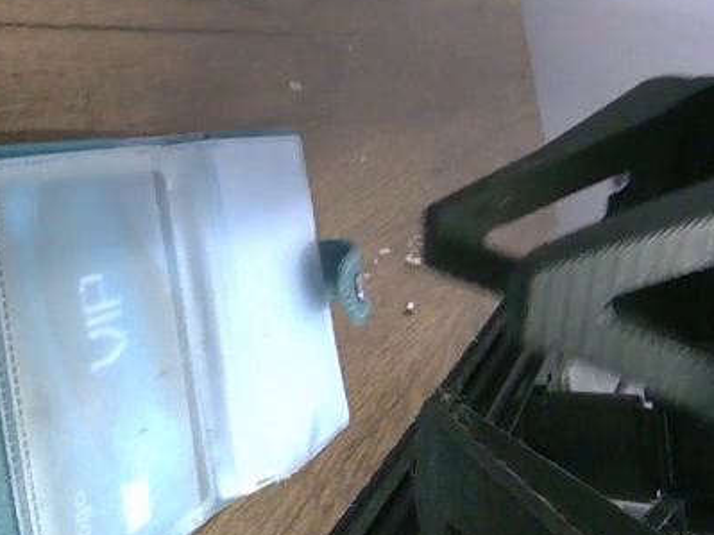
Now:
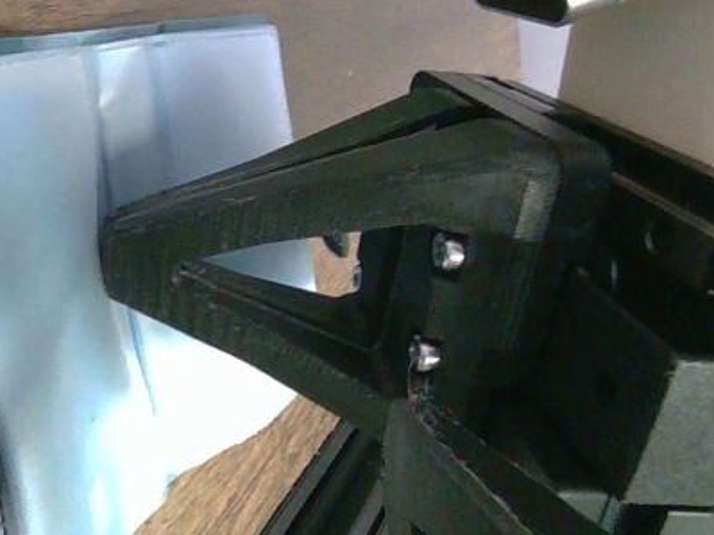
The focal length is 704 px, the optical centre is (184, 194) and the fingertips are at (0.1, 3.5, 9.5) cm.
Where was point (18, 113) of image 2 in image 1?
[92, 188]
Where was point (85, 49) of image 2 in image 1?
[150, 147]
